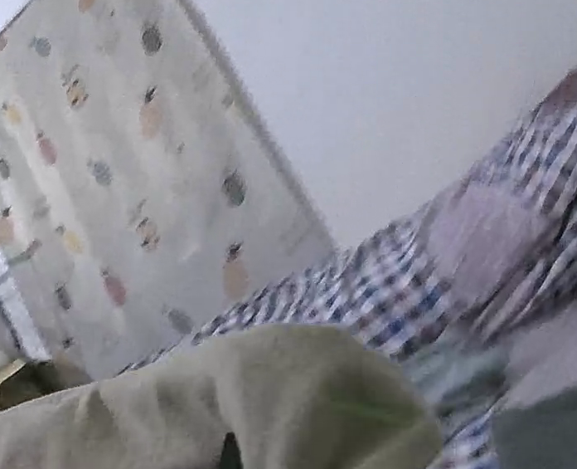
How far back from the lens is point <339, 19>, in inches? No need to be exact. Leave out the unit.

57

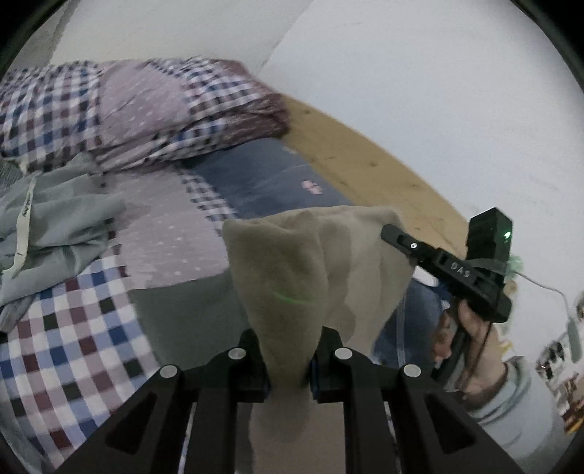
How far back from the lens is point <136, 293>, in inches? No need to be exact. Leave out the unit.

9

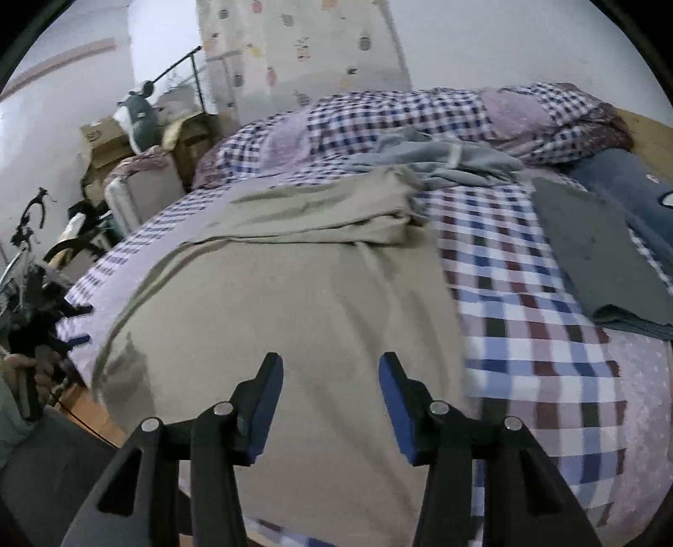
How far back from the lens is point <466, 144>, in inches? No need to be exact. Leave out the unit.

20

